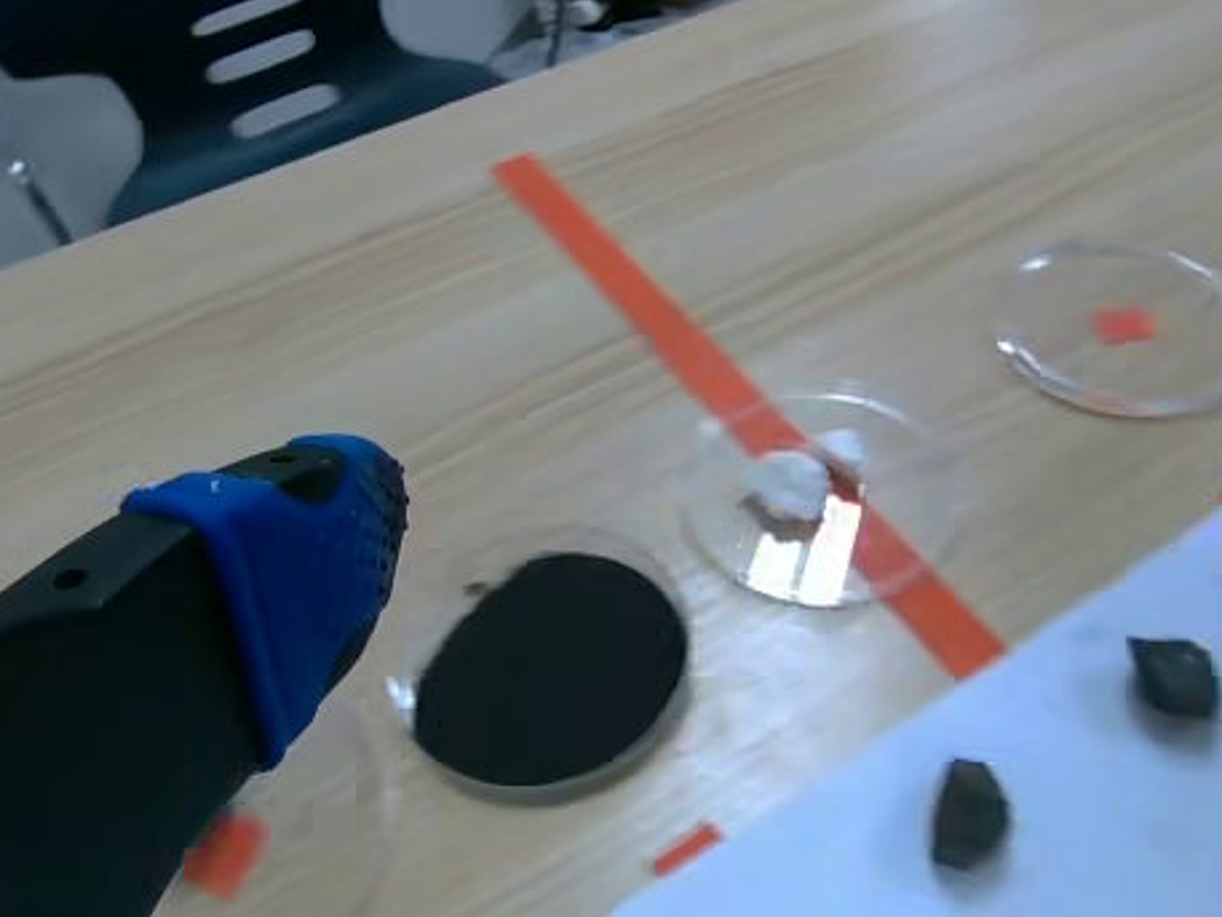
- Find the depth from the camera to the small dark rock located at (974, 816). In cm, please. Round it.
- 26 cm
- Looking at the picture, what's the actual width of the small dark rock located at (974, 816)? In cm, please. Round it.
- 2 cm
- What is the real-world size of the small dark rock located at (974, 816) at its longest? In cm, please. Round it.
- 3 cm
